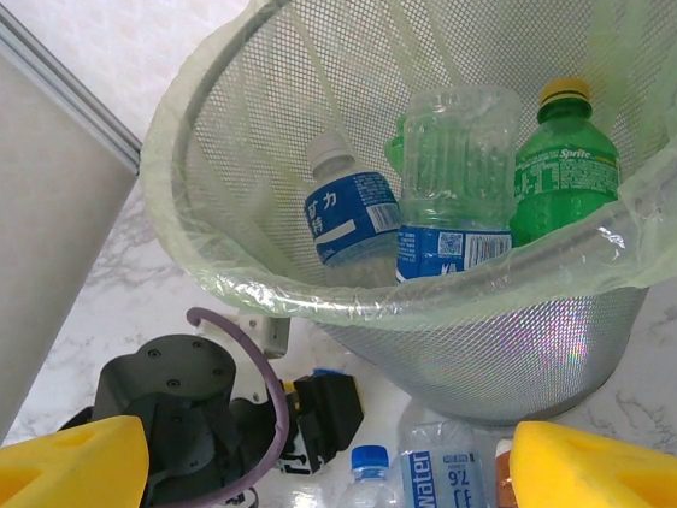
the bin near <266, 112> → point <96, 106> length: 60.8cm
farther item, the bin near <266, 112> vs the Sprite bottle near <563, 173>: The bin
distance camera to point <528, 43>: 31.9cm
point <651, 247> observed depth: 13.8cm
